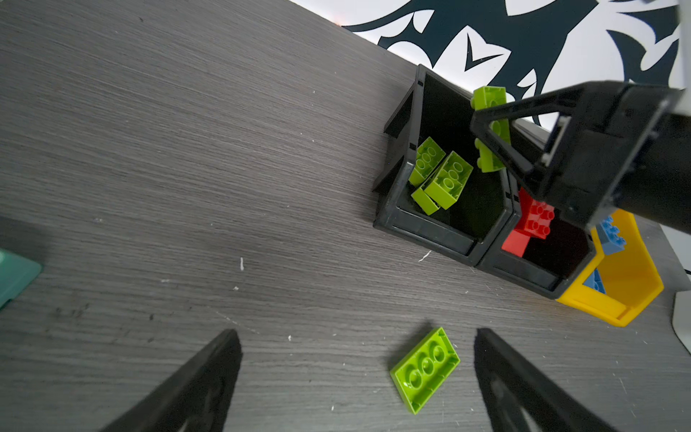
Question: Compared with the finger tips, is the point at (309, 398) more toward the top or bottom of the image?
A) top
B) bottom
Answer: B)

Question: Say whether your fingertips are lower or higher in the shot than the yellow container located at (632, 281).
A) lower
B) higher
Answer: A)

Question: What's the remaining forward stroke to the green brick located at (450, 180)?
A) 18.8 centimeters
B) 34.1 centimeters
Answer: A)

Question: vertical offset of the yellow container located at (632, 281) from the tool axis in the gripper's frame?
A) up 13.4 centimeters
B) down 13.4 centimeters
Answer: B)

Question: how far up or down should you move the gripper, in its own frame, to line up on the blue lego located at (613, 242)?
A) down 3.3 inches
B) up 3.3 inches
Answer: A)

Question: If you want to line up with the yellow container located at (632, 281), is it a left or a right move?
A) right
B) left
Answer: A)

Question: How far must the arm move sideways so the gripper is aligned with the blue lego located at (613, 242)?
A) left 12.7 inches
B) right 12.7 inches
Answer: B)

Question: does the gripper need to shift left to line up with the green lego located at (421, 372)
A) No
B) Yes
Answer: A)

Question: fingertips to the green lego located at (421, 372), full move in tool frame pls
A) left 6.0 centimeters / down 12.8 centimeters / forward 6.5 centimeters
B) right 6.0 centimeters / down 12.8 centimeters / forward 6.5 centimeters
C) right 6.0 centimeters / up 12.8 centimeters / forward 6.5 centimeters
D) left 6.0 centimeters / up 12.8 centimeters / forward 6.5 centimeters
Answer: B)

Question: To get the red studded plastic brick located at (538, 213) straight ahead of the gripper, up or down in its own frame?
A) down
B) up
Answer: A)

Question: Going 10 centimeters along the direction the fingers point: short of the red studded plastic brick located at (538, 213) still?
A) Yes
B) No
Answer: A)

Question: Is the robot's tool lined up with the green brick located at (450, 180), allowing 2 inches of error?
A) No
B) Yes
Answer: A)

